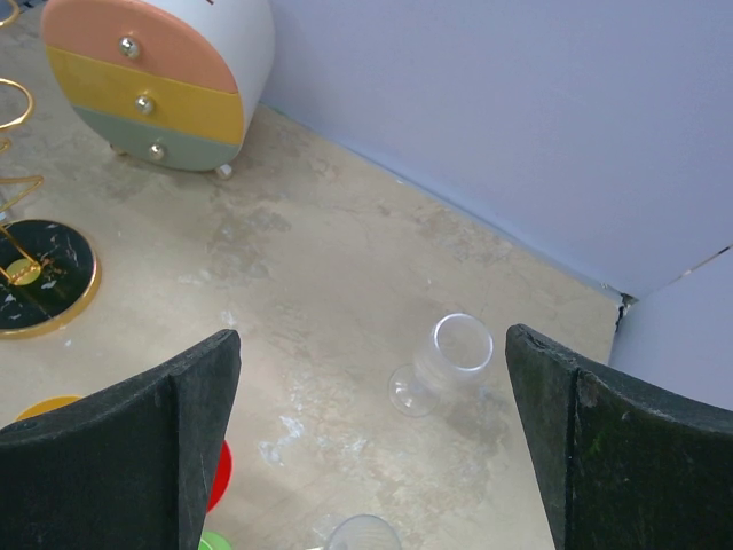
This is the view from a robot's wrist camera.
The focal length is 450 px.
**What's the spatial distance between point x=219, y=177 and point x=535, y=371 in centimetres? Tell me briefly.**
Looks like 64.6 centimetres.

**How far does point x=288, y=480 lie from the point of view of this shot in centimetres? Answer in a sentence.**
It's about 50.4 centimetres away.

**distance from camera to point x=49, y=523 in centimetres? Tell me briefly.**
Estimated at 6.5 centimetres.

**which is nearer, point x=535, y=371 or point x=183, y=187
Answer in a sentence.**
It looks like point x=535, y=371 is nearer.

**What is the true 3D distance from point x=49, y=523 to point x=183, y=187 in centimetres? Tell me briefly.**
Straight line: 65.9 centimetres.

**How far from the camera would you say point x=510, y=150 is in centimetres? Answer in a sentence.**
I'd say 64.8 centimetres.

